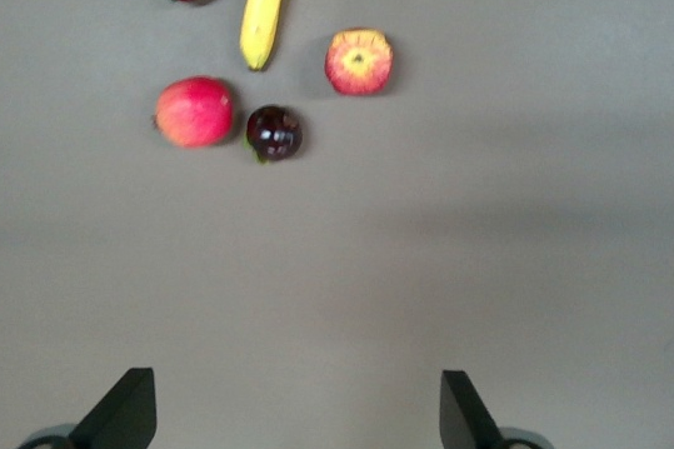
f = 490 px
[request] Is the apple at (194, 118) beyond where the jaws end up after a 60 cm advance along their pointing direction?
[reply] Nope
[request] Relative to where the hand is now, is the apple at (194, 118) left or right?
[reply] Left
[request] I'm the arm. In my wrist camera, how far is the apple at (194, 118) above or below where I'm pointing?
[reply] 12.8 cm up
